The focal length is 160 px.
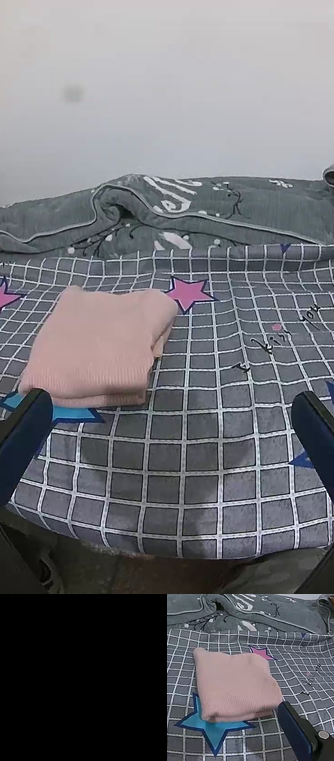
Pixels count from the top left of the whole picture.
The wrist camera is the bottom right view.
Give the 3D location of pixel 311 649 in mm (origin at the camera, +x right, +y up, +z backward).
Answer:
(309, 130, -729)

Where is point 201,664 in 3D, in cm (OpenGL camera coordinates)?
(-13.8, 3.6, -41.9)

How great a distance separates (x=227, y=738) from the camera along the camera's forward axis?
0.32 metres

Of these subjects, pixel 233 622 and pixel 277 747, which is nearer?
pixel 277 747

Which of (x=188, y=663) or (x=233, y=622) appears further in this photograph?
(x=233, y=622)

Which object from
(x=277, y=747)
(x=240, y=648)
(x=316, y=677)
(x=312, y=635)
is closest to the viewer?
(x=277, y=747)

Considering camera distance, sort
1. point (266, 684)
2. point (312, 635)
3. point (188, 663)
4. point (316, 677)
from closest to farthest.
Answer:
point (266, 684)
point (188, 663)
point (316, 677)
point (312, 635)

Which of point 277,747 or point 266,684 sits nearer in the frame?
point 277,747

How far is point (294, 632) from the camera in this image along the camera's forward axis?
694 mm

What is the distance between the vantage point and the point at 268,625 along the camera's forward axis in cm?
69.3

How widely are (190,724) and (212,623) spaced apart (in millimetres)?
463

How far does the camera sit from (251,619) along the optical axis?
678 mm

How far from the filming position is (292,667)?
22.89 inches

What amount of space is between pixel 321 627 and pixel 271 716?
1.987 ft

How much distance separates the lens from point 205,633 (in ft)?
2.04

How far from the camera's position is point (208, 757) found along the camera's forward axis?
29.0cm

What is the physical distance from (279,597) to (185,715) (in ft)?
2.84

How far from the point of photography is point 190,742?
0.29m

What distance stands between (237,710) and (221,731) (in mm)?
59

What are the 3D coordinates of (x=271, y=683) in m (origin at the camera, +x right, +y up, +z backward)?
(0.053, -0.016, -0.389)

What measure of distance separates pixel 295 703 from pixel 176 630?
525 mm

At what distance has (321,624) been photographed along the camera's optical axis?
744 millimetres

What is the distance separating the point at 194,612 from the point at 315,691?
22.90 inches
